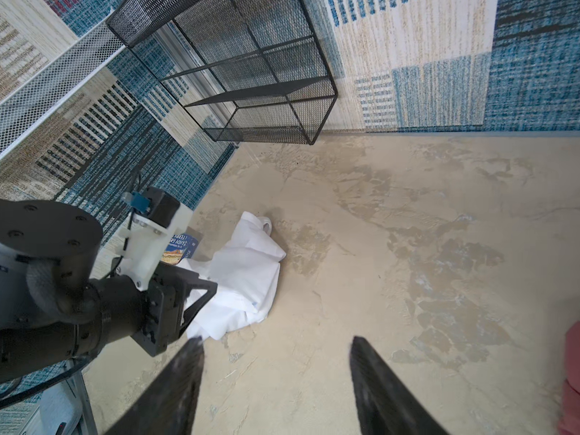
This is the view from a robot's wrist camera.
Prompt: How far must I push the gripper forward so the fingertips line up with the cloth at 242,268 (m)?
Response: 0.262

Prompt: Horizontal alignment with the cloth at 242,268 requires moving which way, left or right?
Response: left

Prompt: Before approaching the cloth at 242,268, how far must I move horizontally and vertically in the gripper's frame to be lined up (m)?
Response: 0.052 to the left / 0.168 down

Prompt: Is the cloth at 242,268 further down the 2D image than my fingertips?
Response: no

